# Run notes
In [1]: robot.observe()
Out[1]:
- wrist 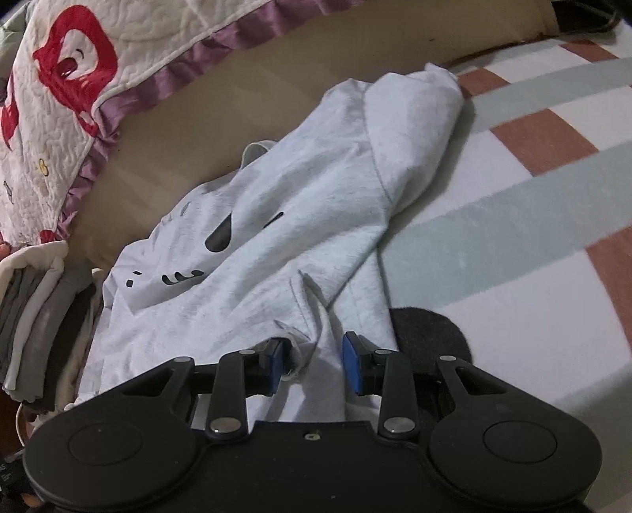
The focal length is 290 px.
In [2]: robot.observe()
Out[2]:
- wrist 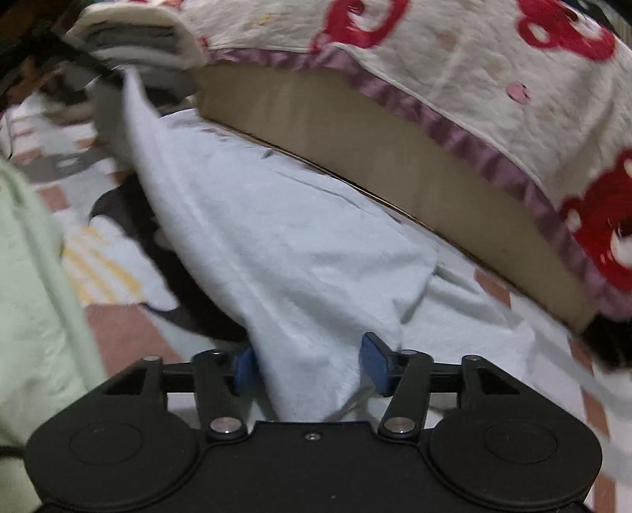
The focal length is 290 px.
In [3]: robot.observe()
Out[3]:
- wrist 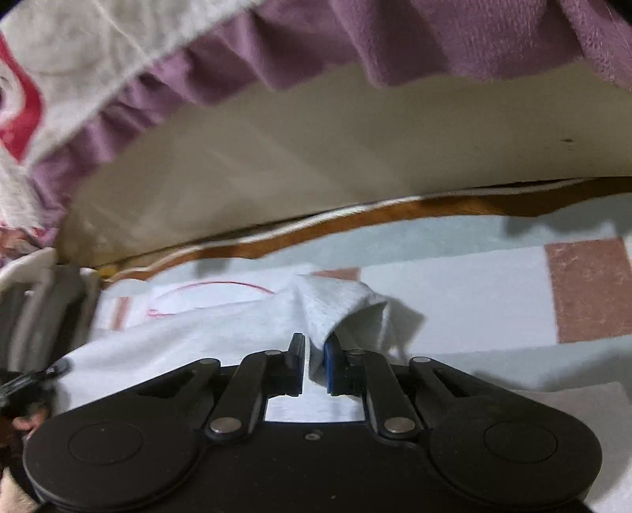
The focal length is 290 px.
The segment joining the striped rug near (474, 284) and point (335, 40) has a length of 6 inches.
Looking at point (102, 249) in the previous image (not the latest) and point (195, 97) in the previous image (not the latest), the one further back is point (195, 97) in the previous image (not the latest).
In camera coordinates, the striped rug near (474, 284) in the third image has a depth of 6 inches.
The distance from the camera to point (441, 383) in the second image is 3 inches.
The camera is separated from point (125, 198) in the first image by 19 inches.
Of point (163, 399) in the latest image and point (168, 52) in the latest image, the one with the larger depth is point (168, 52) in the latest image.
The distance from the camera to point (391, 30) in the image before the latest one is 15 inches.
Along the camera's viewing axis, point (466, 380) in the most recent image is 3 inches out.
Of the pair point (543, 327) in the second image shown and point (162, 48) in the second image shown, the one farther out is point (162, 48) in the second image shown.
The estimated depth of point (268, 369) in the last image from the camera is 4 inches.
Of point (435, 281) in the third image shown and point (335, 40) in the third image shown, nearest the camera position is point (335, 40) in the third image shown.
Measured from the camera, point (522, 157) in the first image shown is 6 inches away.
